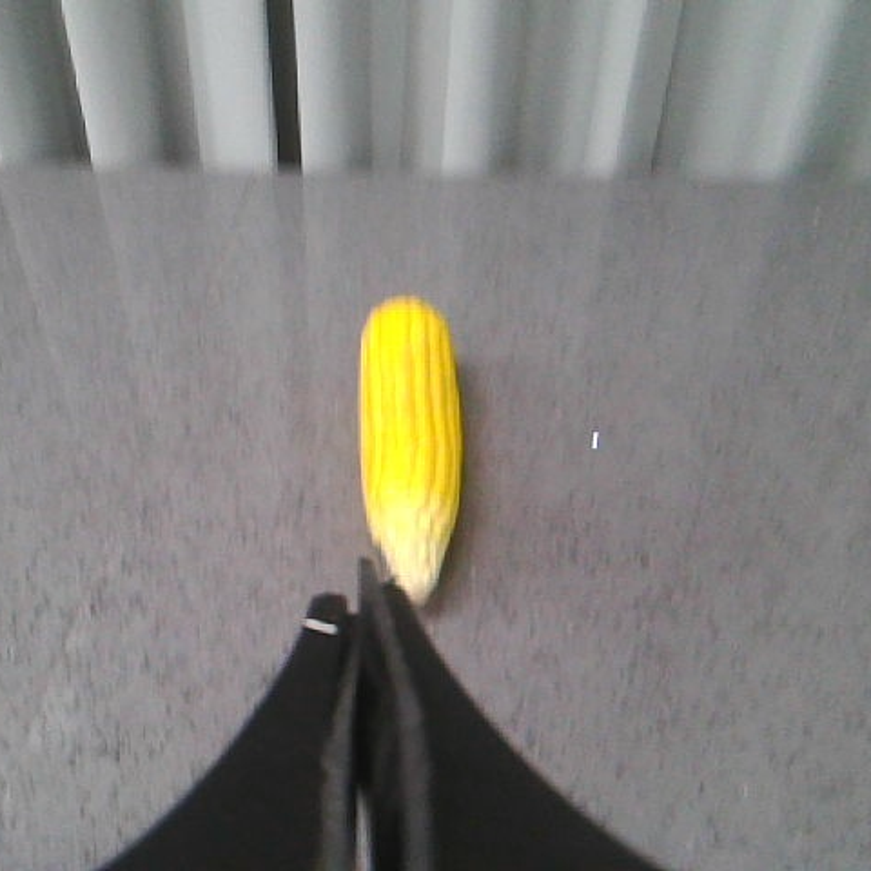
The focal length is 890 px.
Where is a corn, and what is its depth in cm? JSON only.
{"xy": [411, 403], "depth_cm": 40.4}
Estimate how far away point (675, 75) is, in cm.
67.5
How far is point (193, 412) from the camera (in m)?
0.473
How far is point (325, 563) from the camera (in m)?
0.390
